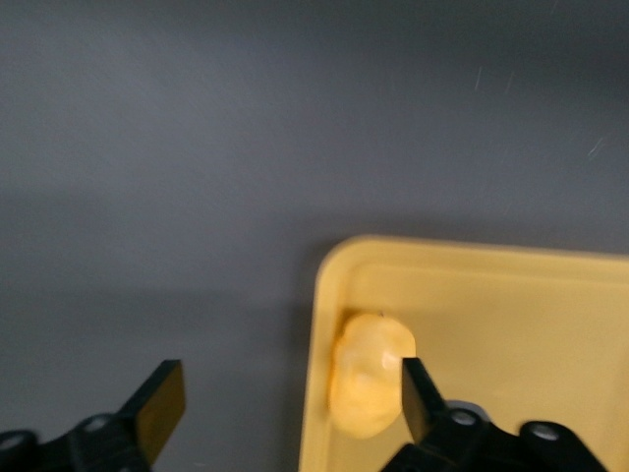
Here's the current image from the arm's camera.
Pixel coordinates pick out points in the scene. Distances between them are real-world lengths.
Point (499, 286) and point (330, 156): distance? Roughly 16.9 centimetres.
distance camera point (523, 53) Roughly 27.2 centimetres.
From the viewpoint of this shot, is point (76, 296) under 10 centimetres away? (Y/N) N.
